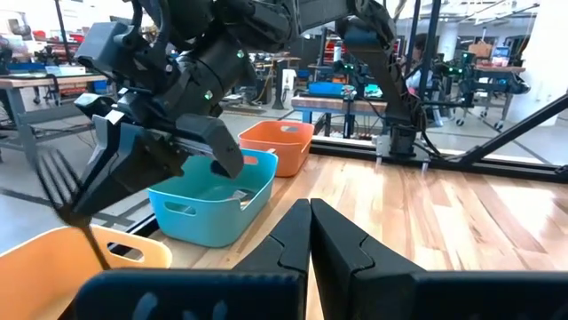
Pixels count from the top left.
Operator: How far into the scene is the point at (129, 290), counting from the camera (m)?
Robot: Roughly 0.034 metres
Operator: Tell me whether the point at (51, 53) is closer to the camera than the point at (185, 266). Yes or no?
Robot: No
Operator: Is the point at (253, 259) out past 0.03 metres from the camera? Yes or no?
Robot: Yes
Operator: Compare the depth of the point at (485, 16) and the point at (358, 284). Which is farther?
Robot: The point at (485, 16)
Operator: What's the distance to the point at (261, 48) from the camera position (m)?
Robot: Roughly 0.306 metres
